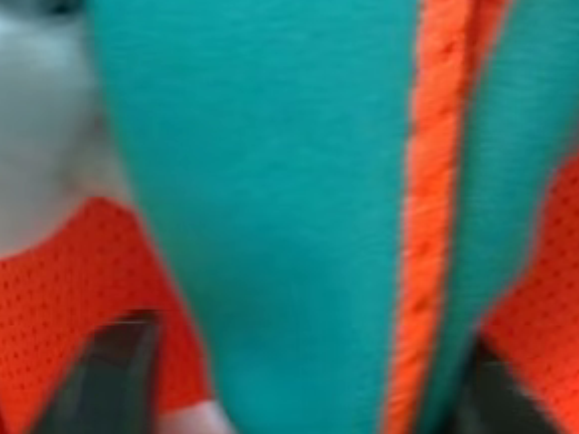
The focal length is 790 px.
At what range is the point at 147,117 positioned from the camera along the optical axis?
77mm

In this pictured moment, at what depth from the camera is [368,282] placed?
0.078m

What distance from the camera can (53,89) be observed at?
82 mm

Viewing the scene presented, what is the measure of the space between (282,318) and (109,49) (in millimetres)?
32

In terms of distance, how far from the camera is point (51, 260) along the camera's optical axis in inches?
5.89

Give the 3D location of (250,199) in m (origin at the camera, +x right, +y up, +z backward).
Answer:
(-0.004, 0.002, -0.078)

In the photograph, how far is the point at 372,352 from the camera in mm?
80

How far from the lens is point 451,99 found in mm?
72

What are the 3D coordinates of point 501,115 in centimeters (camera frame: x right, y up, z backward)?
(1.9, 0.9, -7.5)

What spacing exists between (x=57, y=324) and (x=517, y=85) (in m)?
0.108

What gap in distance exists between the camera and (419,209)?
0.075 m

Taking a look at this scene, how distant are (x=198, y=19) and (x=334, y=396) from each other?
4.1cm

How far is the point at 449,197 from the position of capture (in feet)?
0.248

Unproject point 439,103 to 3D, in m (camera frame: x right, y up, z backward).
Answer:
(0.013, 0.010, -0.072)

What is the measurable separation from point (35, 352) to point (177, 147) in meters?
0.095

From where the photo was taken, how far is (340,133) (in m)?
0.073

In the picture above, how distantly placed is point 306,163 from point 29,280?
9.4cm

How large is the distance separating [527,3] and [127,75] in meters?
0.037
